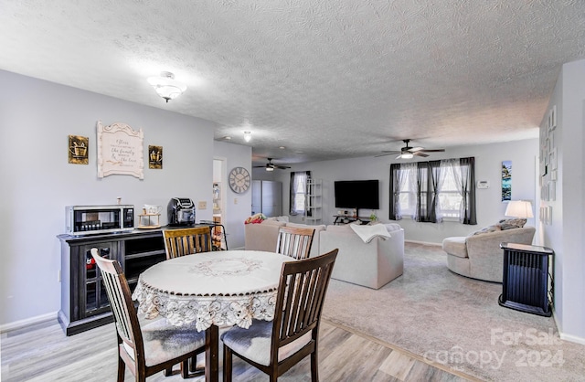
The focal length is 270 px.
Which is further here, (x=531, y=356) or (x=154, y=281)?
(x=531, y=356)

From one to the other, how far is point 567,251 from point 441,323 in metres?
1.25

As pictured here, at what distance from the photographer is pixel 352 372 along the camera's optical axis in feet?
6.57

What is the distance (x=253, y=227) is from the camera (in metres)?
5.28

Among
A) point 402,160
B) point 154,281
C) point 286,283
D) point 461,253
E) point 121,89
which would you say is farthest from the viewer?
point 402,160

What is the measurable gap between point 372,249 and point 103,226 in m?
3.19

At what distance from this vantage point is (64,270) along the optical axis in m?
2.68

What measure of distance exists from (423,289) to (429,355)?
1.65 meters

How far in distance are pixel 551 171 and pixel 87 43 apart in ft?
14.6

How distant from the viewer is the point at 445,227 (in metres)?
6.63

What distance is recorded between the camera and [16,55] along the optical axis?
7.28 feet

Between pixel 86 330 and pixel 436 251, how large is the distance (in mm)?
6176

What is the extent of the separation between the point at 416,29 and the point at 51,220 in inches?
145

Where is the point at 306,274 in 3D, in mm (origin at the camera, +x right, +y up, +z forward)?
(75, -444, 1441)

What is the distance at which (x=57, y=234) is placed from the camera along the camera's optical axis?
2.79m

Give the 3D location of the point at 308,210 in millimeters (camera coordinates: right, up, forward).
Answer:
(547, -672, 9297)

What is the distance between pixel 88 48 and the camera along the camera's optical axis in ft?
6.91

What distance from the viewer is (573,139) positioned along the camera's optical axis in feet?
7.59

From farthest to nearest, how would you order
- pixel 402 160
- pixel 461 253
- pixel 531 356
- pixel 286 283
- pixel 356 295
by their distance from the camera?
1. pixel 402 160
2. pixel 461 253
3. pixel 356 295
4. pixel 531 356
5. pixel 286 283

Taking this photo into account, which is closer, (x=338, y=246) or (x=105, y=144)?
(x=105, y=144)

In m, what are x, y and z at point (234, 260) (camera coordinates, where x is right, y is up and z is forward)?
(-0.46, -0.55, 2.14)

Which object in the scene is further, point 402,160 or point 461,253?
point 402,160

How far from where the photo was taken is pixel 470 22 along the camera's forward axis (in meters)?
1.75
